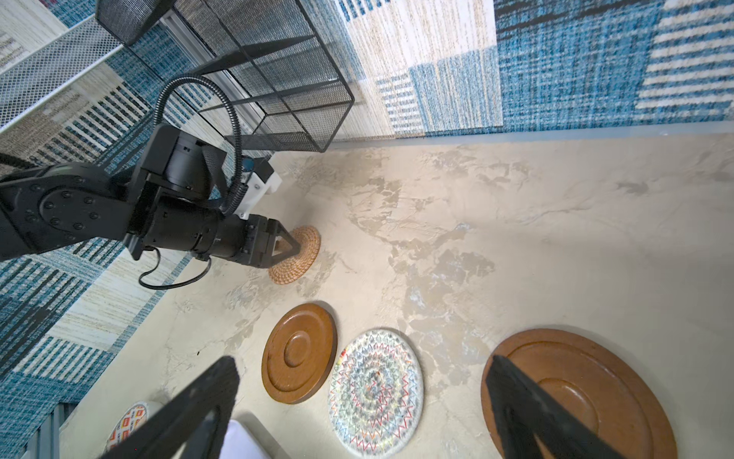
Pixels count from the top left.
1. Along the gripper's pointing direction, how far is the fingertip plane from the brown wooden coaster located at (299, 352)? Answer in a sentence.
Projected onto the approach axis, the distance from the fingertips to the brown wooden coaster located at (299, 352) comes to 16.5 cm.
2. Must the jaws be moved left so they line up with the brown wooden coaster located at (299, 352)? Return a boolean.
true
